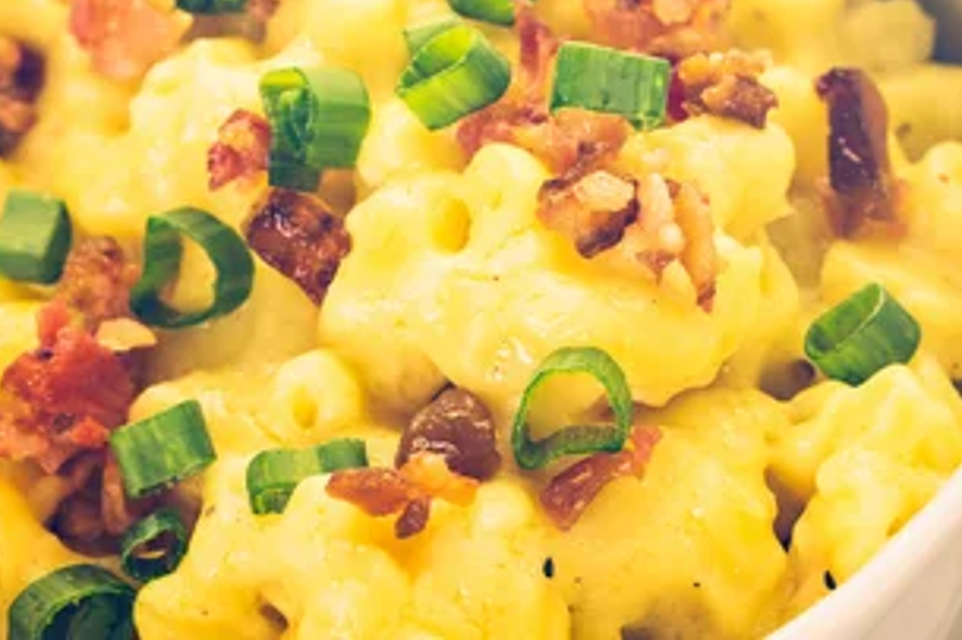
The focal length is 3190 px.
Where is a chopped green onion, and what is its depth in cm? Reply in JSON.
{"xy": [572, 433], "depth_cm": 25.1}
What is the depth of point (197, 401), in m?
0.26
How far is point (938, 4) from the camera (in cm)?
30.0
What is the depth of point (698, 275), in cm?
25.2
